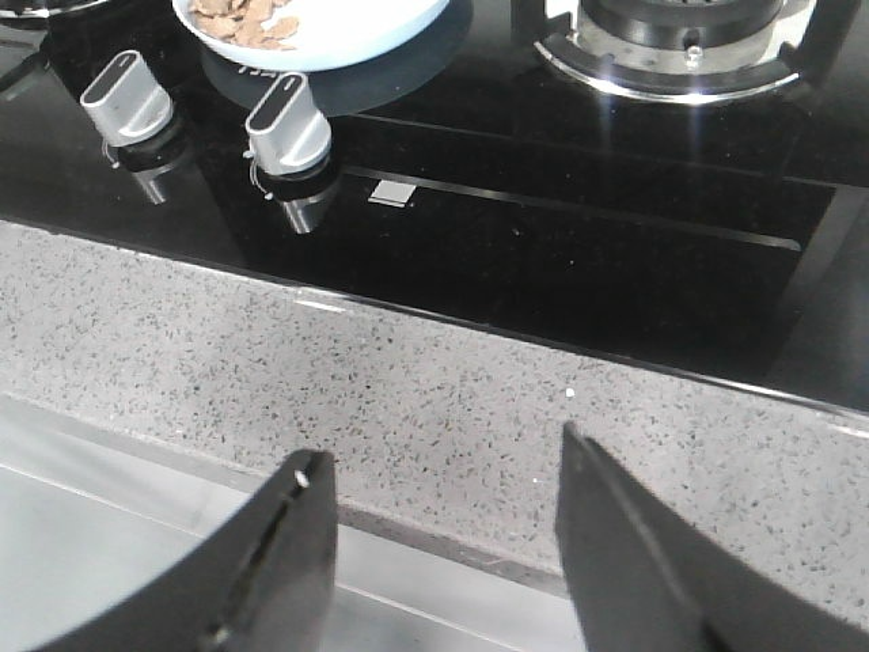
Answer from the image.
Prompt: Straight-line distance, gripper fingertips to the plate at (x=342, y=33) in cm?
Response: That's about 35.0 centimetres.

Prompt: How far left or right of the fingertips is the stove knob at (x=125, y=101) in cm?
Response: About 16.3 centimetres left, I think.

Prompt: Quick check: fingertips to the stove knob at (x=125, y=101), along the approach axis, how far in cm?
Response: 26.7 centimetres more.

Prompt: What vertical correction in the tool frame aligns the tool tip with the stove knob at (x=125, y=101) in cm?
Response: Move 5.0 centimetres up.

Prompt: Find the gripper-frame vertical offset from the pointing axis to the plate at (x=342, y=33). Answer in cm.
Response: It's 8.5 centimetres up.

